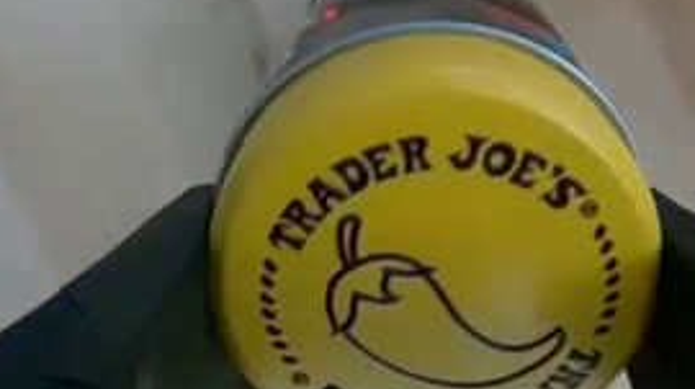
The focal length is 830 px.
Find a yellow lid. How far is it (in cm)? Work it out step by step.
Position in the image: (438, 220)
Edges: (212, 246), (657, 246)
Size in the image = 657 - 212 = 445 px
Real size ≈ 4.6 cm
Depth = focal length × real size / size in the image = 830 × 4.6 / 445 = 8.6 cm
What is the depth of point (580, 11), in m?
0.202
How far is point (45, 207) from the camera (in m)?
0.242
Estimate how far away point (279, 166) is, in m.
0.083
